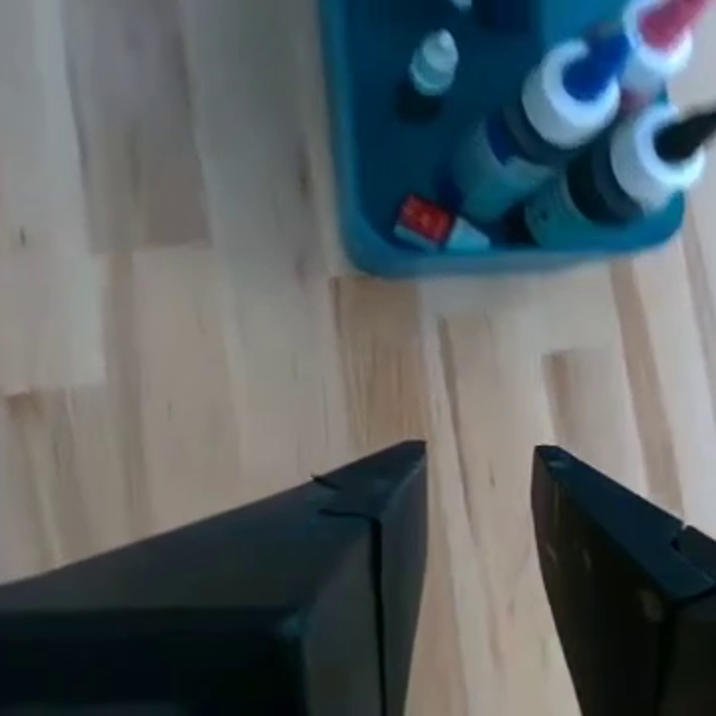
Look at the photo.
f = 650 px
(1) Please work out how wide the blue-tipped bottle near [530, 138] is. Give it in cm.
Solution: 2.5 cm
